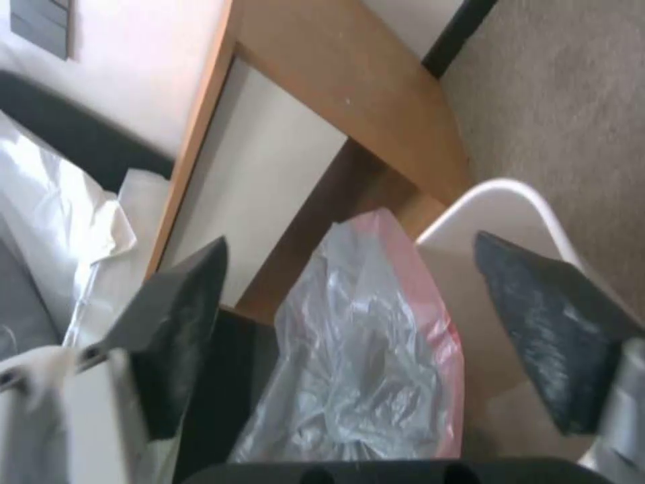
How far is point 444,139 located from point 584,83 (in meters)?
0.20

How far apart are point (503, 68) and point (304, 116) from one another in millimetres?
413

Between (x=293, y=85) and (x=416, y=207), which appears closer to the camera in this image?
(x=293, y=85)

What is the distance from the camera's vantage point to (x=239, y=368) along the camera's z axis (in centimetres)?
69.7

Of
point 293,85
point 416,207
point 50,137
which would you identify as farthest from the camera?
point 50,137

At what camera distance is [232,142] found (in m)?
0.40

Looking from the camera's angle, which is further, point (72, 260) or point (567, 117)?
point (72, 260)

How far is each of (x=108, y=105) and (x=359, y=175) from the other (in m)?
0.58

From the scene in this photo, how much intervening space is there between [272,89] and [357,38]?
238mm

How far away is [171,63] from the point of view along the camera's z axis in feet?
2.23

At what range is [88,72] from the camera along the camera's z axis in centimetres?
67.8

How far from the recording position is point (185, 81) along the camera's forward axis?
70.4cm

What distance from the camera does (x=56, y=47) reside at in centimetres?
63.9

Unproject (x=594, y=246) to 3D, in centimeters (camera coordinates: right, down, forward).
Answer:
(33.6, 0.5, 40.0)

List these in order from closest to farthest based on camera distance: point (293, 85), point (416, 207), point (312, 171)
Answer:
point (293, 85) < point (312, 171) < point (416, 207)

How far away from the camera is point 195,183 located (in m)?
0.44

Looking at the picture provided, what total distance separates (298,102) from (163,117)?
0.52 meters

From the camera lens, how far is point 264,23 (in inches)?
14.92

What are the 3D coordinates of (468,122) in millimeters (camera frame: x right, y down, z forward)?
(276, -170, 620)

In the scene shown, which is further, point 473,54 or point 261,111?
point 473,54

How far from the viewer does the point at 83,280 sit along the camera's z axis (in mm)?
623

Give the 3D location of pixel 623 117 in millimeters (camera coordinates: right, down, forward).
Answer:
(376, -117, 406)

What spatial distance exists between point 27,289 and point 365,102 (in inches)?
27.69
